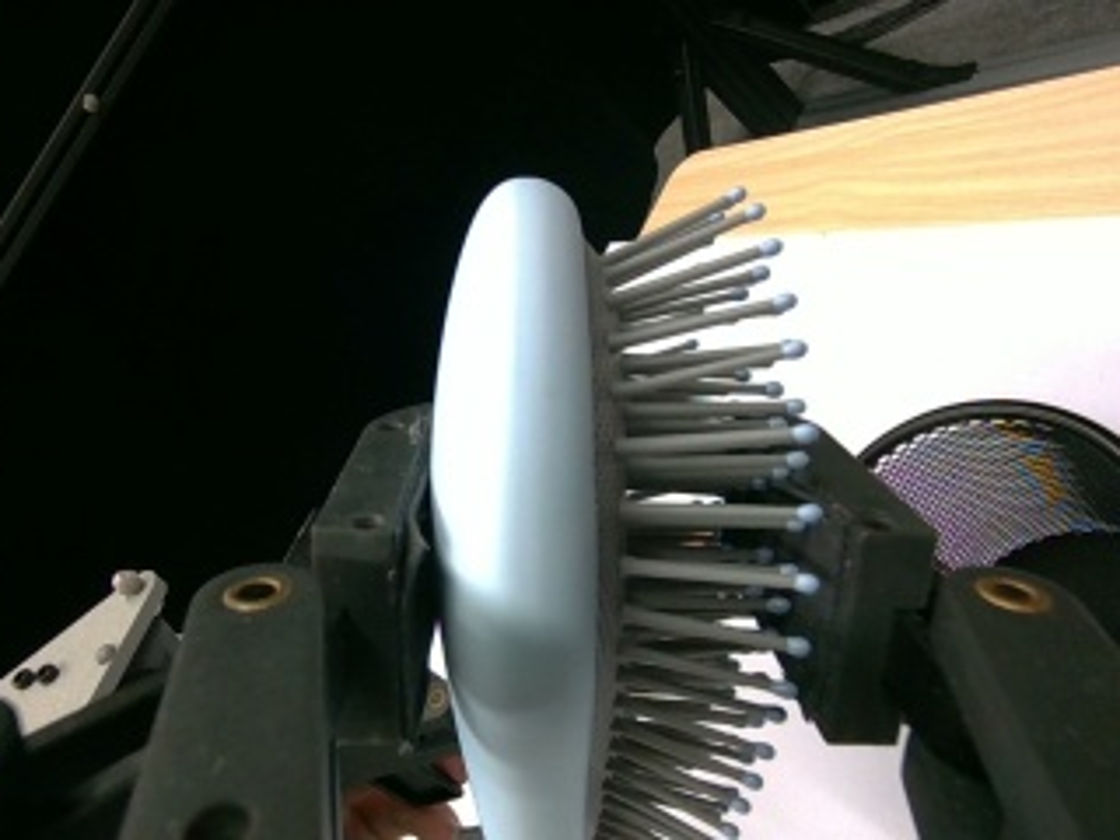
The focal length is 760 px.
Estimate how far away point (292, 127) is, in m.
1.10
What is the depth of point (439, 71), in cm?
123.0
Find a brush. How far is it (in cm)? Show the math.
Position in the image: (621, 505)
Endpoints: (432, 509), (824, 509)
Size in pixels = 824 − 432 = 392 px
Physical size ≈ 4.2 cm
Depth = focal length × physical size / size in pixels = 760 × 4.2 / 392 = 8.1 cm
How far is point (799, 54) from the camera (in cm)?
137.2
